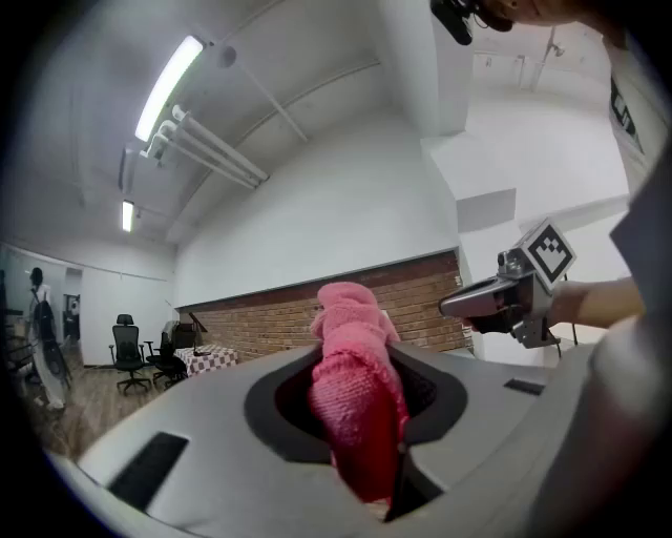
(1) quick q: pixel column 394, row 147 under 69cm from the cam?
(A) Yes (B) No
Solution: (B) No
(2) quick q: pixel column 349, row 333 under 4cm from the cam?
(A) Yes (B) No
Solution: (B) No
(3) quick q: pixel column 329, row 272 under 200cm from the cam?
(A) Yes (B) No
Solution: (A) Yes
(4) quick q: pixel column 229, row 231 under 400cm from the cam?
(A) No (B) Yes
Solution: (B) Yes
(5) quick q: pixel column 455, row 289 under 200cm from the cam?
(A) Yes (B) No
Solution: (A) Yes
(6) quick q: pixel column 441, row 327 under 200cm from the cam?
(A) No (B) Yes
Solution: (B) Yes
